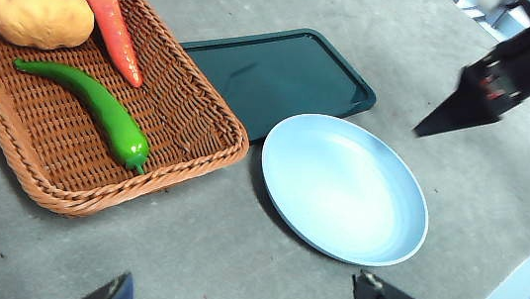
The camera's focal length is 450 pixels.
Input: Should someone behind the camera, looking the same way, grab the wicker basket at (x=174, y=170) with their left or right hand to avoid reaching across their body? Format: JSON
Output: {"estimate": "left"}
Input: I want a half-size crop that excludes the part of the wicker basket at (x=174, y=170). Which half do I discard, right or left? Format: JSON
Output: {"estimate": "left"}
